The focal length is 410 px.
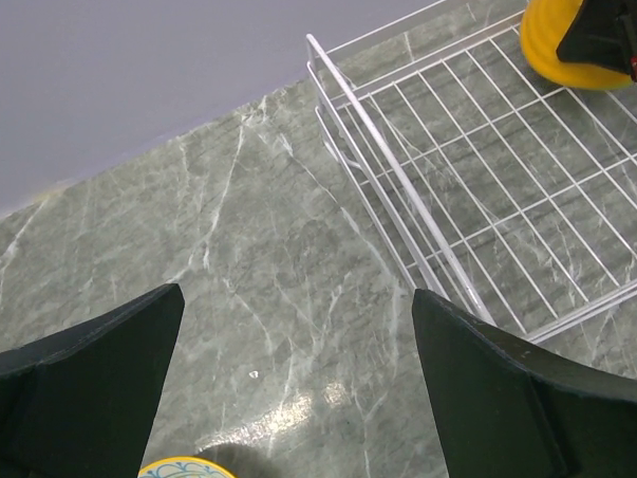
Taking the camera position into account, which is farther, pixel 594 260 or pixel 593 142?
pixel 593 142

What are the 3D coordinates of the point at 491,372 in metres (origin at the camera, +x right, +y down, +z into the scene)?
(0.036, 0.028, 0.085)

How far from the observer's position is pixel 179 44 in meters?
0.381

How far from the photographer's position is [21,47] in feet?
1.071

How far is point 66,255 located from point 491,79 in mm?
480

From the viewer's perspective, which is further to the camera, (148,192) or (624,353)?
(148,192)

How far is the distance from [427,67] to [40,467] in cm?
47.8

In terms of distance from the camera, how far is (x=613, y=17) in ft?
0.932

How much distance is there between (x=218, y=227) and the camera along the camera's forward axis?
1.346 ft

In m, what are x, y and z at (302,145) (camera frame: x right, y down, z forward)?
(-0.017, -0.098, 0.435)

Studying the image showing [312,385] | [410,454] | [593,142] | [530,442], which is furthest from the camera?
[593,142]

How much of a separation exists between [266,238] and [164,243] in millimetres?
105

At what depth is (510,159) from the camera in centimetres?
40.4

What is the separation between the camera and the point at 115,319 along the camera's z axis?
0.104 metres

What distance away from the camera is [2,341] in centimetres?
39.0

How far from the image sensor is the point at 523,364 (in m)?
0.080

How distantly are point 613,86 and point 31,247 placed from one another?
22.51 inches

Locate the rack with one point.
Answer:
[398, 181]
